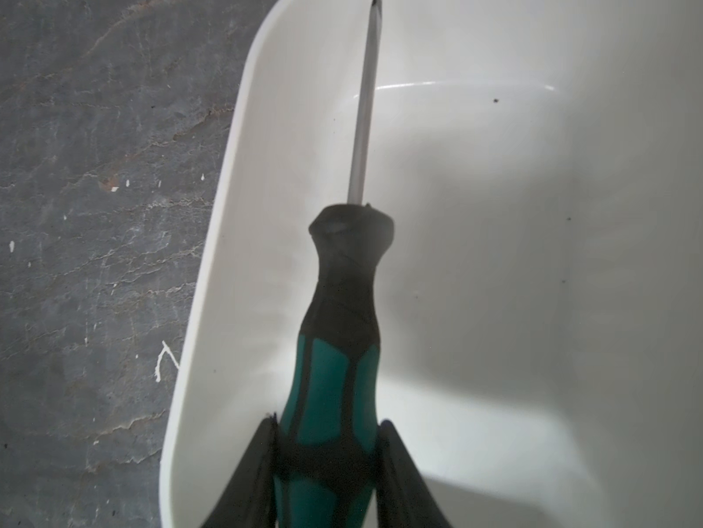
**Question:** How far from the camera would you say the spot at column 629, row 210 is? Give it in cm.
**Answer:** about 13.7 cm

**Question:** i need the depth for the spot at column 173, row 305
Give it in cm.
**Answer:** about 19.7 cm

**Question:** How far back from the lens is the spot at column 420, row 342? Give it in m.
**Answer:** about 0.153 m

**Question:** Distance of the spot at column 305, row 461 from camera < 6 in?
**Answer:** yep

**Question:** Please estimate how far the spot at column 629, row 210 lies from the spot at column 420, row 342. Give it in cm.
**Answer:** about 10.8 cm

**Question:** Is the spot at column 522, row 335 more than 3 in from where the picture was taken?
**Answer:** yep

